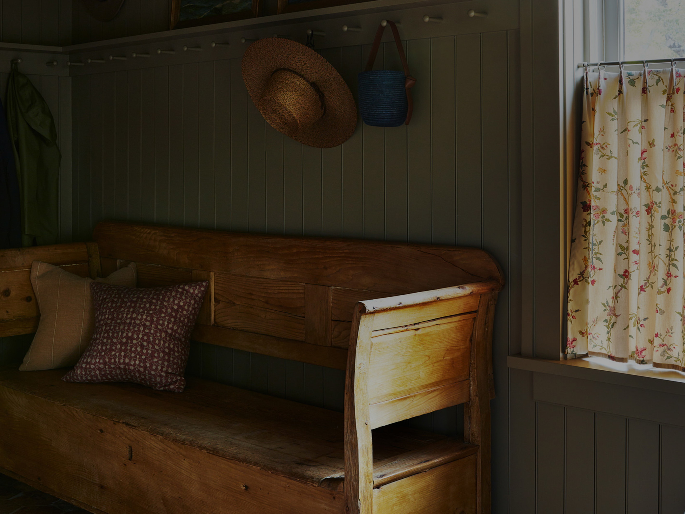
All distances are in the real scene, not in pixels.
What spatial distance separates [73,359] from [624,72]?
2.25m

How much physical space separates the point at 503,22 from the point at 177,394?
1.66 m

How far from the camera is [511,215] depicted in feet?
7.23

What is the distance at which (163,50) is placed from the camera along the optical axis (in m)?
3.12

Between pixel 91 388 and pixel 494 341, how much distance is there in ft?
4.80

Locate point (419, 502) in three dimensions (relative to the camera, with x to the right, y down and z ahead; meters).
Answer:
(0.20, 0.65, 2.00)

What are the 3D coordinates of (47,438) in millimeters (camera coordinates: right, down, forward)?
(-1059, 652, 2669)

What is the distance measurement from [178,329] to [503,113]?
1.37 meters

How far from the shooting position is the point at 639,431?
2031 millimetres

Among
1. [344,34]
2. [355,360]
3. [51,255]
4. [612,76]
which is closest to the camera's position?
[355,360]

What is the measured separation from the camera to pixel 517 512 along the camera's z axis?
227 cm

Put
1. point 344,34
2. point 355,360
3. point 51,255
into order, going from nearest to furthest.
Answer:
point 355,360, point 344,34, point 51,255

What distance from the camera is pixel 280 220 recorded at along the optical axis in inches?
110

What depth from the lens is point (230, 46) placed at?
2.89 metres

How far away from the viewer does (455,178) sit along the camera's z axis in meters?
2.31

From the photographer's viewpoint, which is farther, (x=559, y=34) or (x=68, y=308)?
(x=68, y=308)

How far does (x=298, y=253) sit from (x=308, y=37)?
0.75 meters

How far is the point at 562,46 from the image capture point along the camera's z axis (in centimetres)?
209

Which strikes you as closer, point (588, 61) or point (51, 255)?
point (588, 61)

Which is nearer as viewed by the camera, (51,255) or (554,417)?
(554,417)

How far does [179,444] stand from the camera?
2.21 metres

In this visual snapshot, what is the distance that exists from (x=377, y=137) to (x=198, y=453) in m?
1.14

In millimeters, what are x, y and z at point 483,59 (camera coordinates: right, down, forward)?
(417, -585, 2235)
